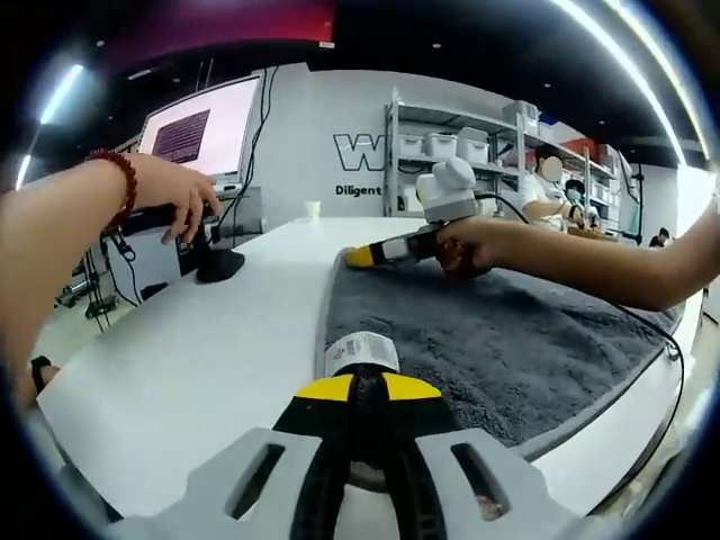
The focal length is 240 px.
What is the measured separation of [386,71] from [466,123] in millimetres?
1239

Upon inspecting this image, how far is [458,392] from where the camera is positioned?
0.112 metres

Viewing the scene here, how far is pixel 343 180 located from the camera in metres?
2.683

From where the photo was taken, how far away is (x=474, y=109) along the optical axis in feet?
8.042

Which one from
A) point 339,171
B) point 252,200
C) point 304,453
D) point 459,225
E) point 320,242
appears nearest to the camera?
point 304,453

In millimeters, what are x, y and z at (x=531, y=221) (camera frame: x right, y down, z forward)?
(1128, -330, 1291)

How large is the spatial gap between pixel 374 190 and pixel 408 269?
2609mm

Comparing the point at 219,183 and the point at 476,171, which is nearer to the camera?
the point at 219,183

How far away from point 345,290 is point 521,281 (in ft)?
0.768

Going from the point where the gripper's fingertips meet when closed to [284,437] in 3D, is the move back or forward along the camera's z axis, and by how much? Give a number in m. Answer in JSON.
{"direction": "back", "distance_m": 0.066}

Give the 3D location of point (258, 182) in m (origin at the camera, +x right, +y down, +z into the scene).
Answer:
(-1.210, -0.997, 2.405)

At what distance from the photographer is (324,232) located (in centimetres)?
67.8

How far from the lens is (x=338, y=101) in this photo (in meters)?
2.369

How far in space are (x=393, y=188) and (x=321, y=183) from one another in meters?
0.964

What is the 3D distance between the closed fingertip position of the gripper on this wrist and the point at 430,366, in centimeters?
4.6

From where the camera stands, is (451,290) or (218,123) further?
(218,123)

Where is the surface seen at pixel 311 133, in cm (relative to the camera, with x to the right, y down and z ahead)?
(-61.4, -158.5, 239.1)

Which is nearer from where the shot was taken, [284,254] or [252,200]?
[284,254]

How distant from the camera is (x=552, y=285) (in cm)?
25.9

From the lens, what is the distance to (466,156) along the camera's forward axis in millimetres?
2089

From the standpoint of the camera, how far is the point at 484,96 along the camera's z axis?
2.384m

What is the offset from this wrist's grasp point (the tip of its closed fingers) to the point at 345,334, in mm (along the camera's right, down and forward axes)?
(-11, -3, 47)

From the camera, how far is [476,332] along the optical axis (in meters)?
0.173

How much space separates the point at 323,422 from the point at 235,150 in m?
0.419

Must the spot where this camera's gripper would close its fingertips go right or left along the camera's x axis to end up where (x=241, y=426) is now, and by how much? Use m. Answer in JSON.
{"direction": "left", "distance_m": 0.060}

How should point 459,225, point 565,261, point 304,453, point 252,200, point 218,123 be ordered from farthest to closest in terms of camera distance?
point 252,200 > point 218,123 > point 459,225 > point 565,261 > point 304,453

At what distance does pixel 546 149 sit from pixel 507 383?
6.216ft
